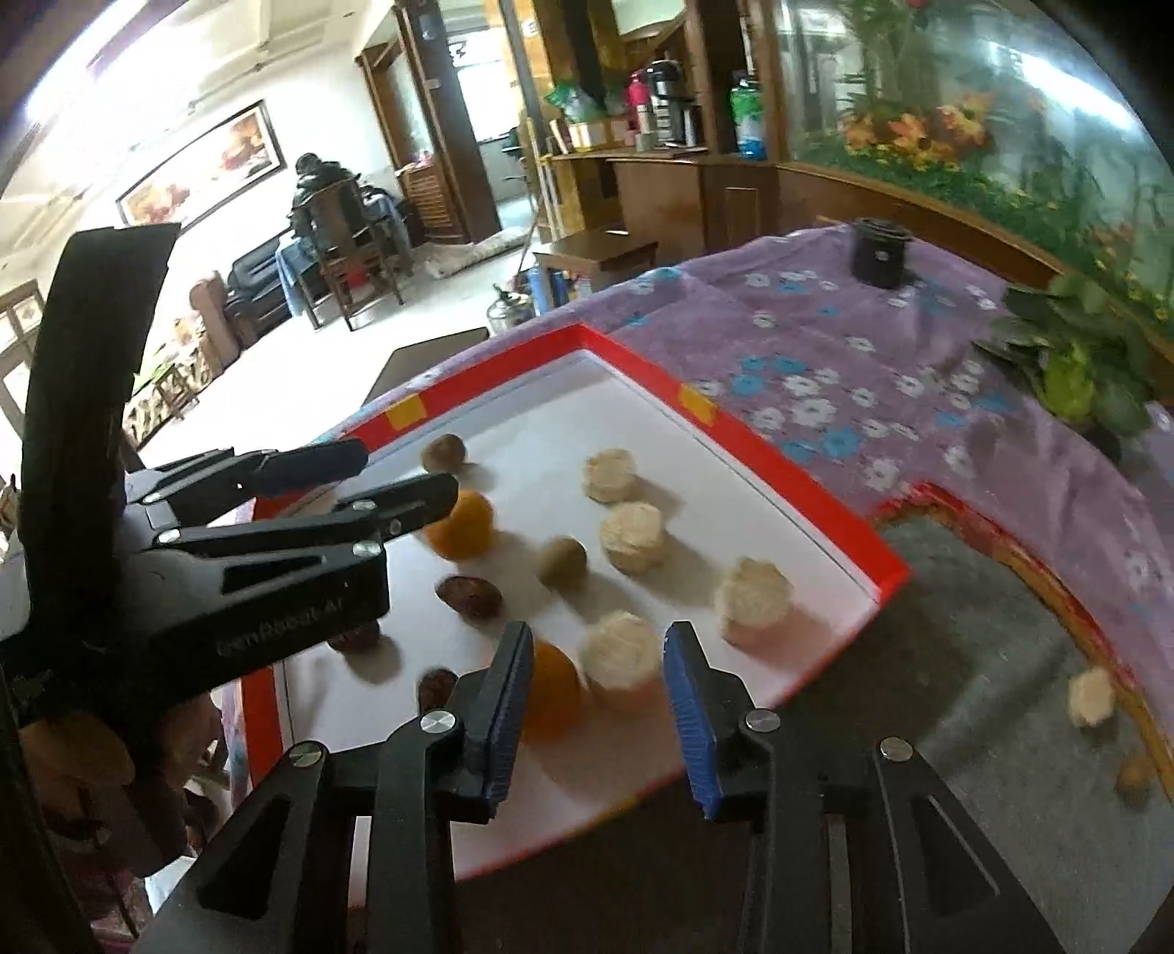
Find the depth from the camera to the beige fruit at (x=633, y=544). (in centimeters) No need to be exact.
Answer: 18
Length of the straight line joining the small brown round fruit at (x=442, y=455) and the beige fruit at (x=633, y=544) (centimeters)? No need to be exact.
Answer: 12
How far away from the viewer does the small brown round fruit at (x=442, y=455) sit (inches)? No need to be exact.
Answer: 9
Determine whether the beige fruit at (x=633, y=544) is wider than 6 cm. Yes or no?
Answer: no
